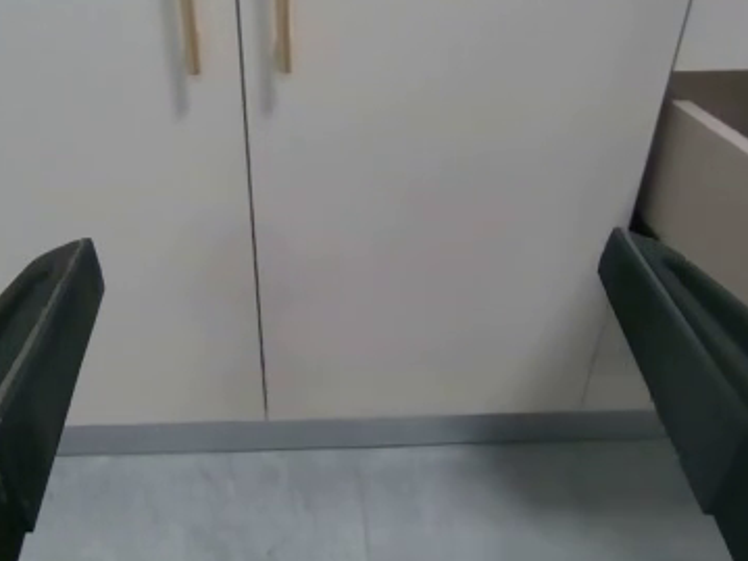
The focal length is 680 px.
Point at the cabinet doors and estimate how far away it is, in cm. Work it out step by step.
Pixel: (430, 155)
Edge pixels: (251, 161), (642, 161)
Span in the image = 642 − 251 = 391 px
True span ≈ 38.2 cm
Distance from the camera = focal length × true span ÷ span in the image = 680 × 38.2 ÷ 391 = 66.4 cm
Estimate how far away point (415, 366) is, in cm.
81.5
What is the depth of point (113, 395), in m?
0.82
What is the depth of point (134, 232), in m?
0.69
